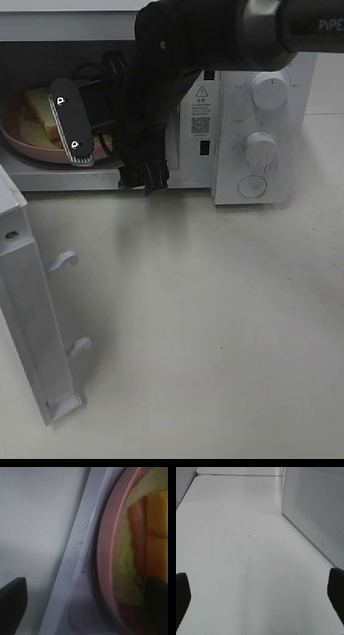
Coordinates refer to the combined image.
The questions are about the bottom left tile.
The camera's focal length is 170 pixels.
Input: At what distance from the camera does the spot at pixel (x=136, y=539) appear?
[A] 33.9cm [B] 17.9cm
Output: [B]
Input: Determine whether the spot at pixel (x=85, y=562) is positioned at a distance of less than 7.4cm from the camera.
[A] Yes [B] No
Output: [B]
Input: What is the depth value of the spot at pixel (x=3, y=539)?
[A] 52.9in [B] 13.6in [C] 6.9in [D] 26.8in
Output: [C]
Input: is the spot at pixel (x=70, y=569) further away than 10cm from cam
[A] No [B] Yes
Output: [B]
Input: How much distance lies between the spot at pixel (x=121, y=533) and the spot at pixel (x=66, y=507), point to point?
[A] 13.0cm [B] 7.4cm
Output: [B]
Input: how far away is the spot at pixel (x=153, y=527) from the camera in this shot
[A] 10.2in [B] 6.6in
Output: [B]
